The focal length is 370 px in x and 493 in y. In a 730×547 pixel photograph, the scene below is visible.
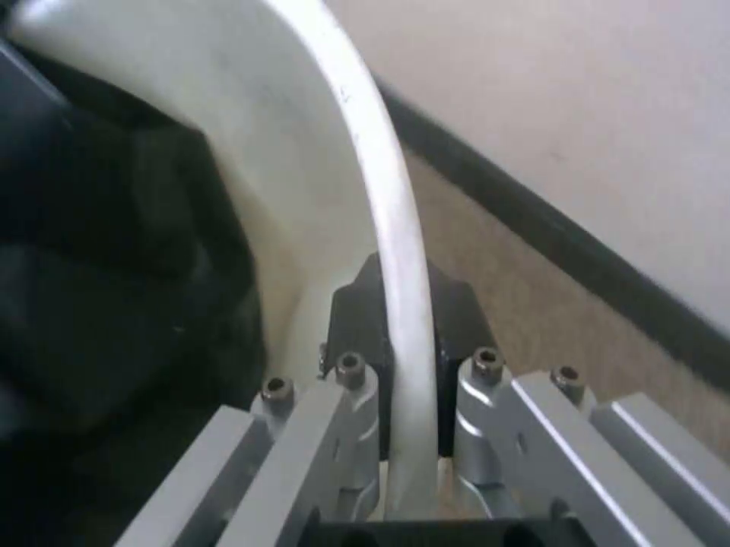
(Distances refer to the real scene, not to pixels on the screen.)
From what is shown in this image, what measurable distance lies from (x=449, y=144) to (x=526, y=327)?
0.15 m

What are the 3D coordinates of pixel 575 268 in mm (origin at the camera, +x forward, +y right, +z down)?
(344, 197, -3)

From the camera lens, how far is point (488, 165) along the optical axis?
34.8 centimetres

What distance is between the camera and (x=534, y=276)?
358 mm

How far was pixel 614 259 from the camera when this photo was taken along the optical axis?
313 millimetres

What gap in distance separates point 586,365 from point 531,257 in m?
0.09

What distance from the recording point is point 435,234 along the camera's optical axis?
0.38 m

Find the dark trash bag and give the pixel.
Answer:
(99,304)

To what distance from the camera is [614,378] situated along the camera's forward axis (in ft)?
1.08

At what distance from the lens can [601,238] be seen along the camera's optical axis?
31.2cm

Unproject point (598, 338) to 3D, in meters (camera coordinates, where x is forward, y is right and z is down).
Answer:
(0.338, 0.216, 0.046)

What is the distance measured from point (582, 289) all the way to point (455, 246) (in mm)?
123

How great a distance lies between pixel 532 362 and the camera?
1.125 ft

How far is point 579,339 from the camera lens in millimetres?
340

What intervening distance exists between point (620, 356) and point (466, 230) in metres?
0.16
